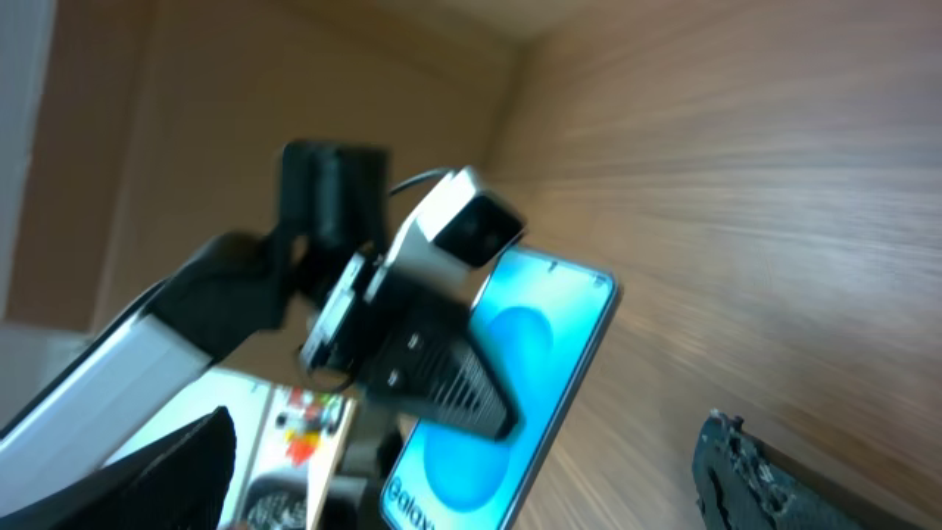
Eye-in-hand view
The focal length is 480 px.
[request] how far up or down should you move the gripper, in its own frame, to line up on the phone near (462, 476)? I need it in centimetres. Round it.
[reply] down by 9 centimetres
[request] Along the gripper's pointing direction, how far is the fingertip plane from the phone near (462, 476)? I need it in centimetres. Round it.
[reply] 7 centimetres
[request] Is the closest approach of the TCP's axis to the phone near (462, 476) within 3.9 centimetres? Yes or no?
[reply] no
